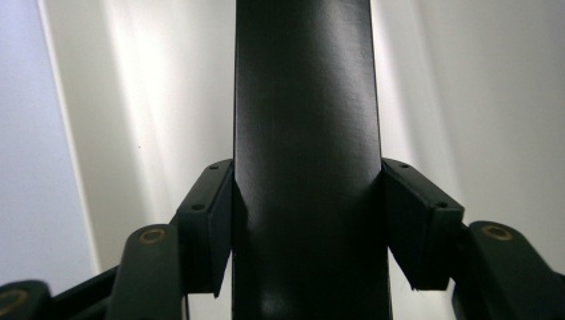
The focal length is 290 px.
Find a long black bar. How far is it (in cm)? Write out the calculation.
Pixel: (311, 270)
Edge pixels: (235, 160), (380, 160)
Span in pixels = 380 − 235 = 145 px
Physical span ≈ 4.6 cm
Distance = focal length × physical span / span in pixels = 290 × 4.6 / 145 = 9.2 cm
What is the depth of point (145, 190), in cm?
15.5
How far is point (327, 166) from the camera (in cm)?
9.0
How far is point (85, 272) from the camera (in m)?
0.150
